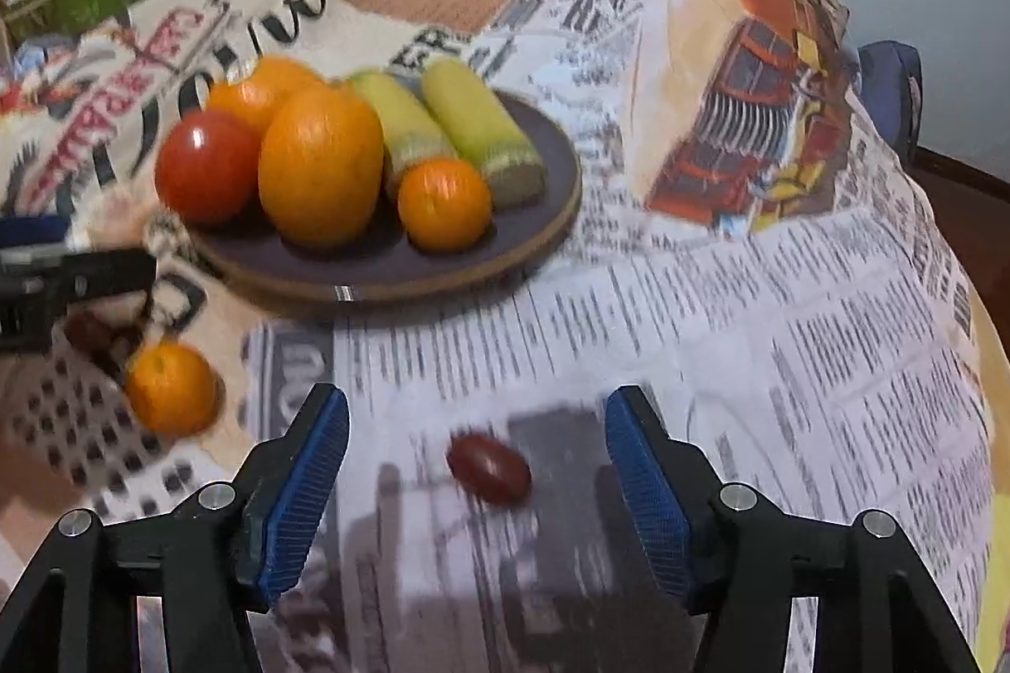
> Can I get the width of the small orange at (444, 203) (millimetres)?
Looks like 36 millimetres.
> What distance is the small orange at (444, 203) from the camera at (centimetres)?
About 19.1 centimetres.
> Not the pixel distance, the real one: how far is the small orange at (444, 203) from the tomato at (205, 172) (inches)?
I get 3.7 inches.
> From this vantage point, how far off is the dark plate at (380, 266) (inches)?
7.8 inches.
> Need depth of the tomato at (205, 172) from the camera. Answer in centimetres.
I'd say 17.4 centimetres.
